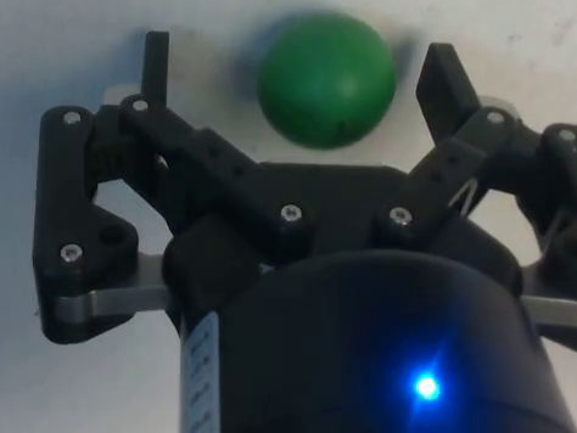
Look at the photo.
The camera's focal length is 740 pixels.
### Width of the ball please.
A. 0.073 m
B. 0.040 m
B

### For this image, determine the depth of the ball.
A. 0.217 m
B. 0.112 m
A

